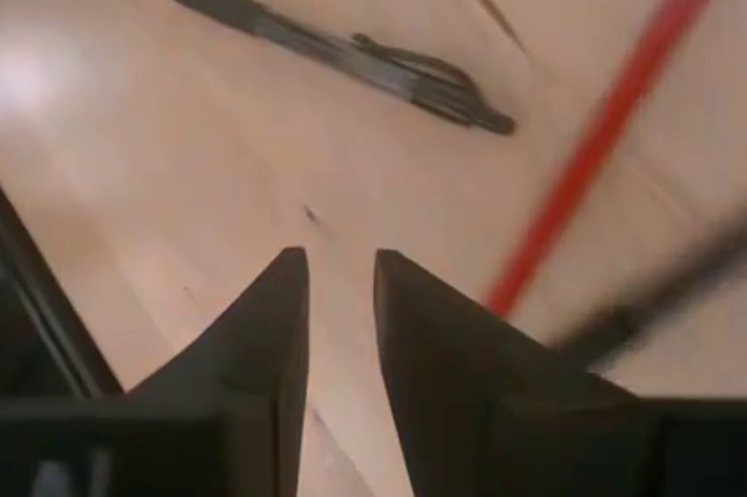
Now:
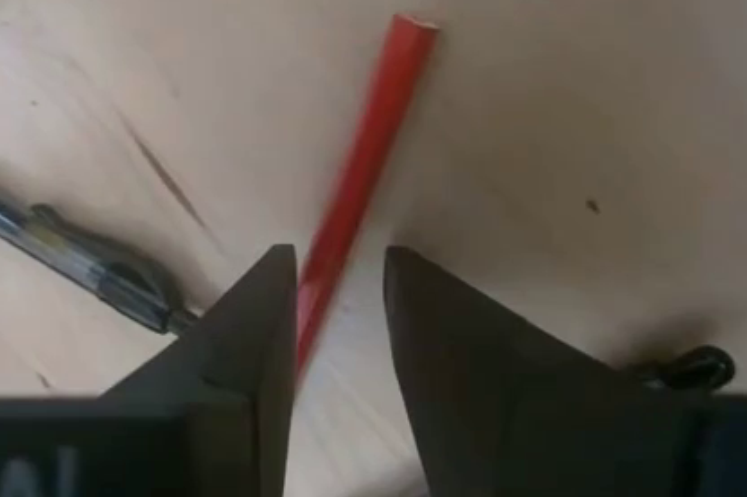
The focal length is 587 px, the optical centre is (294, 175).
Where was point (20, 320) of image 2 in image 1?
[302, 155]
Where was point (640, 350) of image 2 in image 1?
out of view
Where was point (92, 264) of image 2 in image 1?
[407, 75]
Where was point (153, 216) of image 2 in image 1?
[465, 35]
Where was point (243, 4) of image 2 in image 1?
out of view
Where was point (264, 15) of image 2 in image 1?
out of view
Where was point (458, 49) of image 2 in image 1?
out of view
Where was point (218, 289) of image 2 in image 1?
[517, 92]
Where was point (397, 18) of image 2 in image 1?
out of view
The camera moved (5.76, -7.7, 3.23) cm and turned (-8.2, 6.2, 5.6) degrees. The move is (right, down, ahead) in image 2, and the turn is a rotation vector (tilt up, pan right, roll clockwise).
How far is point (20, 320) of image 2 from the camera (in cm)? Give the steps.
Match in image 1: (302, 155)
Lens distortion: small
With the camera's turn undone = (302, 155) rotated by (8.2, -6.2, -5.6) degrees = (232, 72)
Shift in y = 72 - 320 = -248 px
Pixels from centre = 72 - 175 = -103 px
Depth = (focal length * move down - pixels from centre * move ahead) / shift = (587 * (-7.7) - (-103) * 3.23) / (-248) = (-4519.9 - (-332.69)) / (-248) = -4187.21 / (-248) = 16.9 cm
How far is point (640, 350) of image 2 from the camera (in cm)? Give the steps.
Match in image 1: out of view, so can't triangulate
Depth by eye: about 9.4 cm
